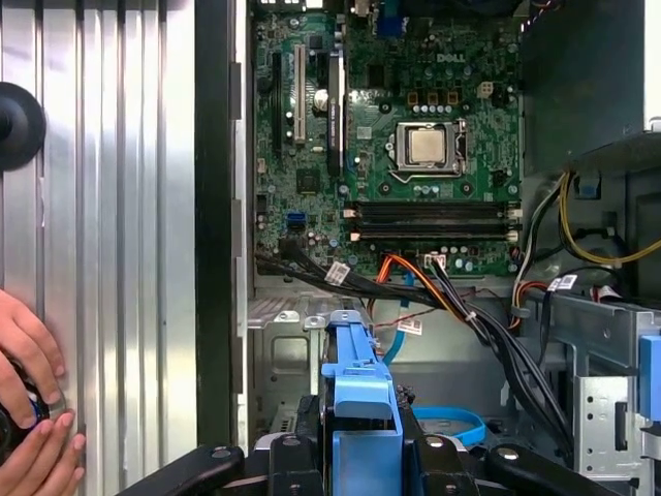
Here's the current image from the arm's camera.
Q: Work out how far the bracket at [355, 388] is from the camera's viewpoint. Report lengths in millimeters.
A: 124 millimeters
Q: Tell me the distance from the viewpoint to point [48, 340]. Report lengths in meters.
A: 0.387 meters
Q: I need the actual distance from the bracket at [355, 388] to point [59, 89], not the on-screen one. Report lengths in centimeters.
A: 43.4 centimeters
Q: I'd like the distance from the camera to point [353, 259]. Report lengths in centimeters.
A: 37.2 centimeters
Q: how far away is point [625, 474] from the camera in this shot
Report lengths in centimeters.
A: 23.5 centimeters
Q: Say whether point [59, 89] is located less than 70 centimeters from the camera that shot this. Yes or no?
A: yes
